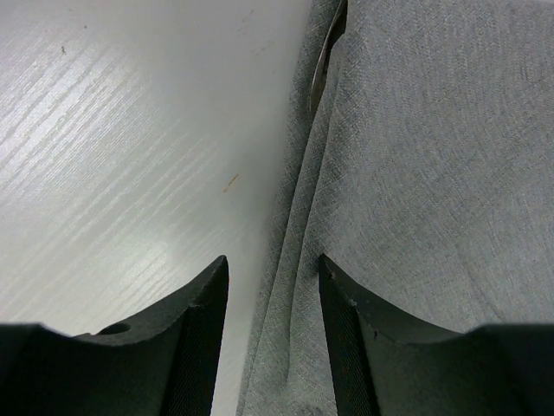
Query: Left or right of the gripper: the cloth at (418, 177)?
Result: right
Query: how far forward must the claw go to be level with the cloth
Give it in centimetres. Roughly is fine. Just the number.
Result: 4
